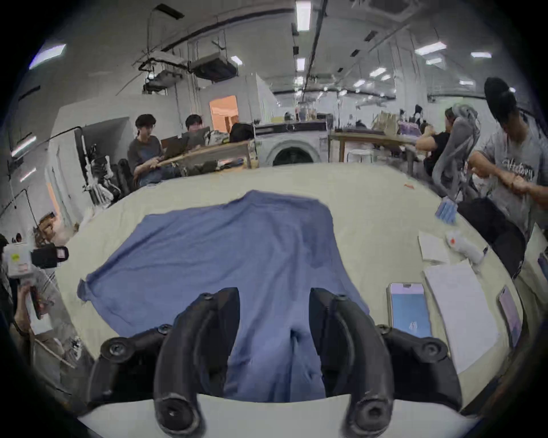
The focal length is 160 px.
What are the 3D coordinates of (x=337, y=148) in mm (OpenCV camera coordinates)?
(523, -579, 1194)

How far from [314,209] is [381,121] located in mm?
1319

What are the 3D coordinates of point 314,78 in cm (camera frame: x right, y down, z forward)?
(184.5, -647.4, 548.8)

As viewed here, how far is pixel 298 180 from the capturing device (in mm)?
687

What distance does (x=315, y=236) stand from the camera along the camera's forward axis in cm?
32.6

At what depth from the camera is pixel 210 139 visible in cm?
127.4

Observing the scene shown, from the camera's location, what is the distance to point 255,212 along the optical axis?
16.76 inches

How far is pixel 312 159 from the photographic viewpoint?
1.25 meters

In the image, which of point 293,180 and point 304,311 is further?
point 293,180

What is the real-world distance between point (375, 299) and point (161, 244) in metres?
0.49

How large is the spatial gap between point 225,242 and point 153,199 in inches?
28.30

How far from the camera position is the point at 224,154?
127.3 cm

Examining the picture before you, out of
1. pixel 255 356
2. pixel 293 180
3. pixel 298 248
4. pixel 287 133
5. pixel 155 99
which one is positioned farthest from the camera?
pixel 155 99

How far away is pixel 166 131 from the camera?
4.29 metres

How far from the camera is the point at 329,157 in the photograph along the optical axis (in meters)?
1.22

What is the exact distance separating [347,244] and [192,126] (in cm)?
209.3

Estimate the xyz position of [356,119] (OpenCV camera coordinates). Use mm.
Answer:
(3832, -4637, 5979)

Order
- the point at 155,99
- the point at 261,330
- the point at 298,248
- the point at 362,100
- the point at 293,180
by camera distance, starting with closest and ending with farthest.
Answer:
1. the point at 261,330
2. the point at 298,248
3. the point at 293,180
4. the point at 155,99
5. the point at 362,100

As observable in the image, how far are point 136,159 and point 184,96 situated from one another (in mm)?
5087

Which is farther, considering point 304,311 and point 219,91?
point 219,91

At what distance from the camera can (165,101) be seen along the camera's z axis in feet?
12.88

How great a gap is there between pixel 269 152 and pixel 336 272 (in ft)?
3.93
